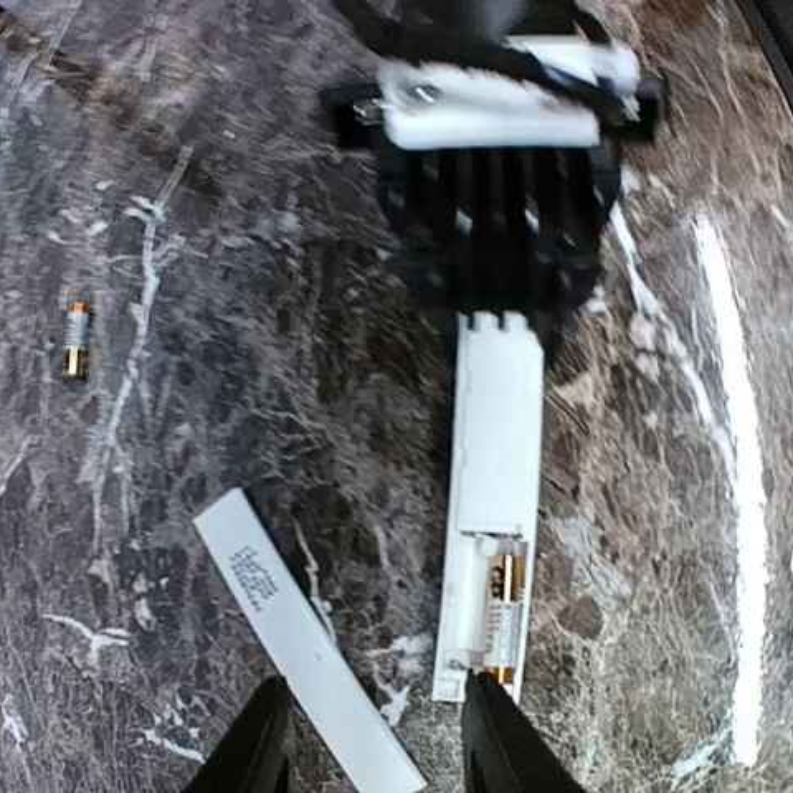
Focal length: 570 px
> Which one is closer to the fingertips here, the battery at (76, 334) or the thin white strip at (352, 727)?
thin white strip
